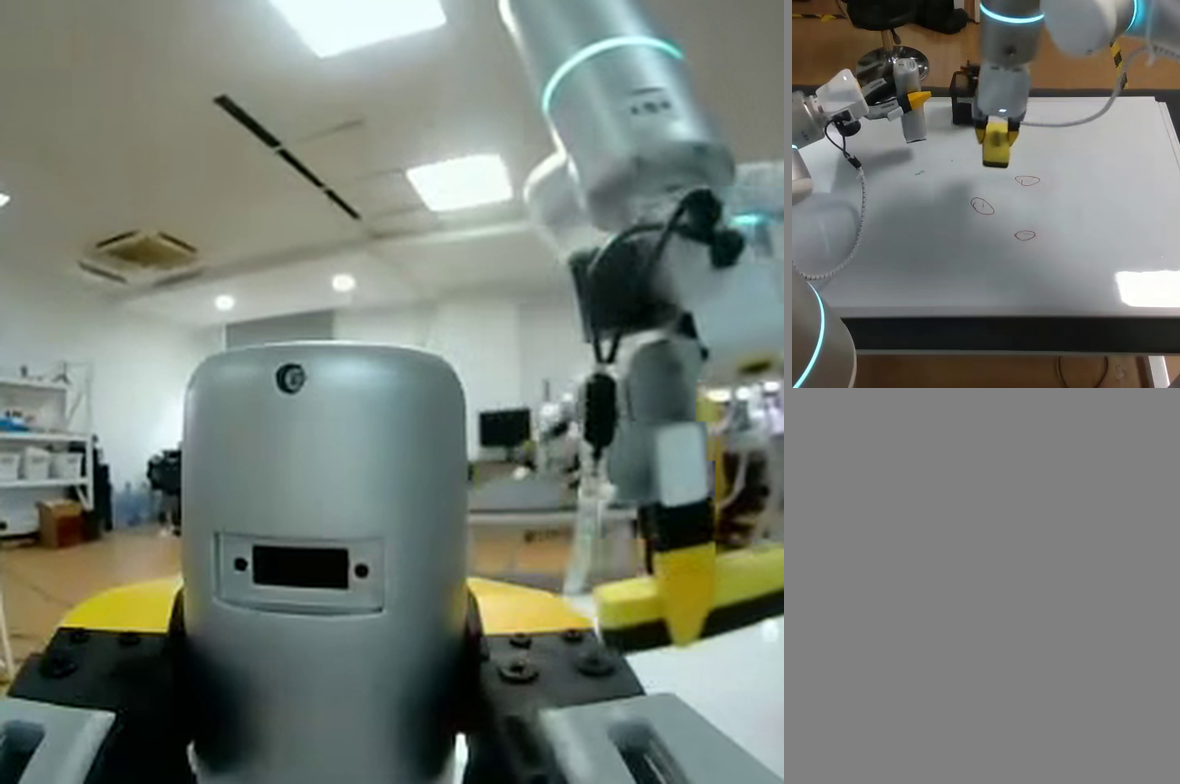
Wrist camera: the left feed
The straight-line distance between pixel column 743, row 113 and the probe located at column 324, row 591 is 3.39 meters.
For pixel column 503, row 251 versus the probe located at column 324, row 591, closer to the camera is the probe located at column 324, row 591.
Depth comparison of pixel column 21, row 520 and pixel column 167, row 10: the farther is pixel column 21, row 520.
